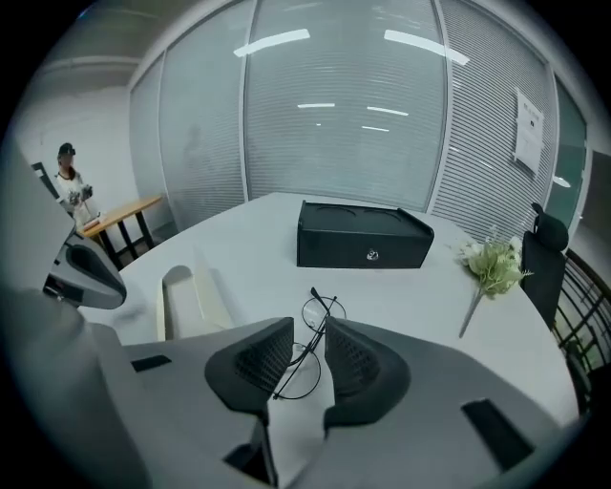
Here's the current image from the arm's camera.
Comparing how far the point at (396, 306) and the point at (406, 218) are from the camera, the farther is the point at (406, 218).
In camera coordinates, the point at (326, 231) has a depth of 22 cm.
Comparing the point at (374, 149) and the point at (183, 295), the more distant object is the point at (374, 149).
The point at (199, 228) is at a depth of 38 cm.
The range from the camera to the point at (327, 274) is 24 cm.
